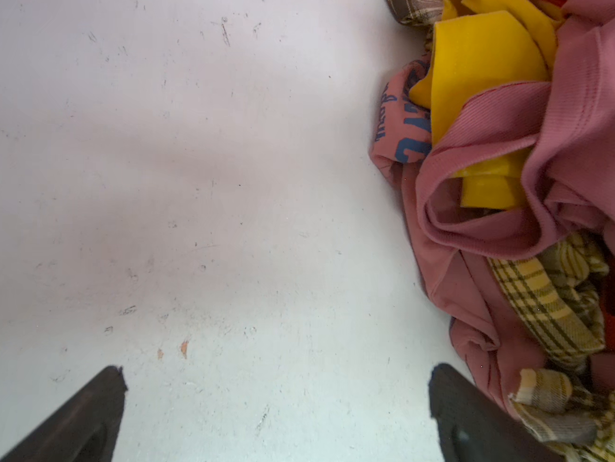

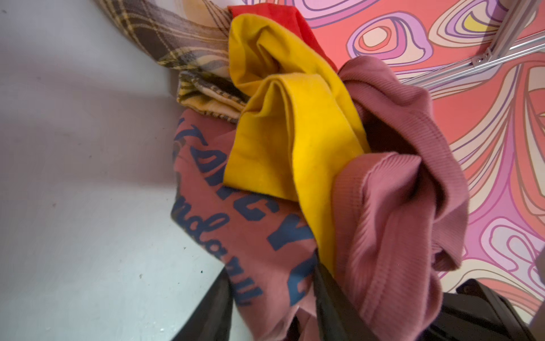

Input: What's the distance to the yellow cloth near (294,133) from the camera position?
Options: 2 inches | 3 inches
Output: 3 inches
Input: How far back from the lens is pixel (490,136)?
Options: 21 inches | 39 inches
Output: 21 inches
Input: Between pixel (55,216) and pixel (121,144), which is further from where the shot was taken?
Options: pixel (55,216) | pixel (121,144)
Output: pixel (121,144)
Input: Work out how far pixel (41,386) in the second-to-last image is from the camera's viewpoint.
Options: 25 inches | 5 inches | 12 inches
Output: 5 inches
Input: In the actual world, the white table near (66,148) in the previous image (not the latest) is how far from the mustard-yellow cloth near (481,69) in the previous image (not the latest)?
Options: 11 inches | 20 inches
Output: 11 inches
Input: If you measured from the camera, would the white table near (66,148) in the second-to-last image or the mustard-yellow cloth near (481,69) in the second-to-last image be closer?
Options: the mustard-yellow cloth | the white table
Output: the white table
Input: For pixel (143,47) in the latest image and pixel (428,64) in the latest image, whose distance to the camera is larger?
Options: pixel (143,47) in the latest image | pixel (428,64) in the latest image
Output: pixel (428,64) in the latest image
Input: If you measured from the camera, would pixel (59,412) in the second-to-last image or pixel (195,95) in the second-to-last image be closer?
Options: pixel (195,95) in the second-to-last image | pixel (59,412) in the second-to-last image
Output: pixel (59,412) in the second-to-last image
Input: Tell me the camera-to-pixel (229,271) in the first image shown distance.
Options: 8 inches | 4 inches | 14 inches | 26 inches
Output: 8 inches
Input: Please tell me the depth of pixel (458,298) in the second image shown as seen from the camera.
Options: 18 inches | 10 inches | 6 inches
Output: 6 inches
